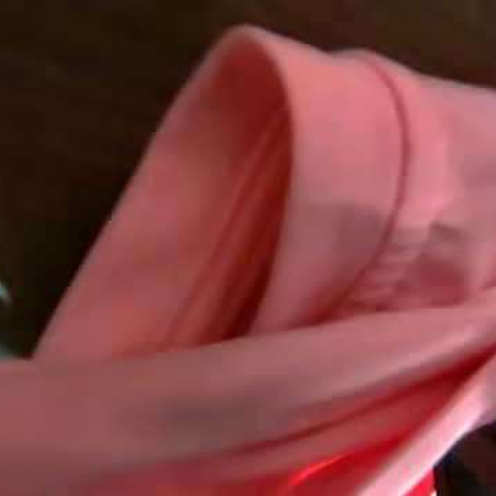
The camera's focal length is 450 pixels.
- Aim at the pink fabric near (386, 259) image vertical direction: Up.
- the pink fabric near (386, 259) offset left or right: 0.8 in to the right.
